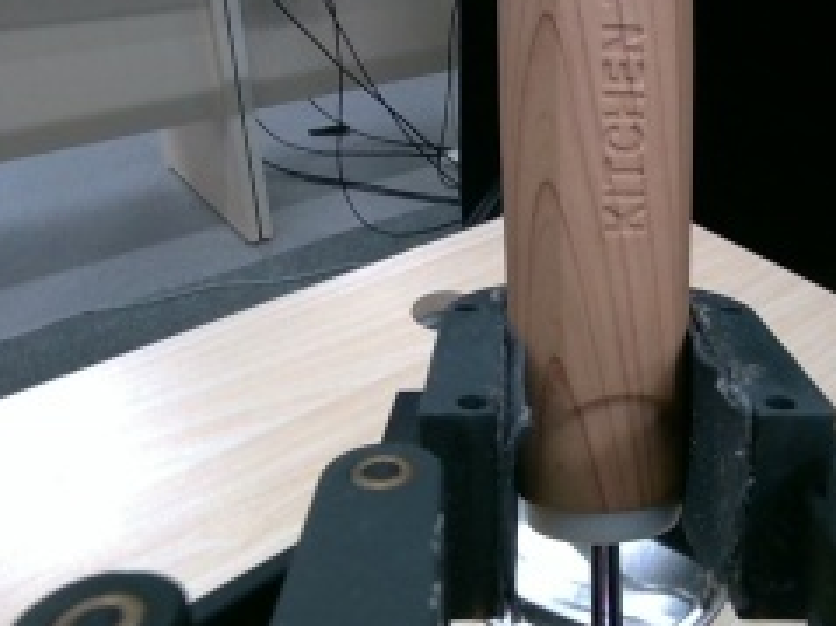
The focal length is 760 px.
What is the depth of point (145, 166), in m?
2.078
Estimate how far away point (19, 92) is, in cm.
134.1
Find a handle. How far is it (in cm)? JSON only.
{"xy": [596, 194], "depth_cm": 9.1}
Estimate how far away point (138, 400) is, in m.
0.444
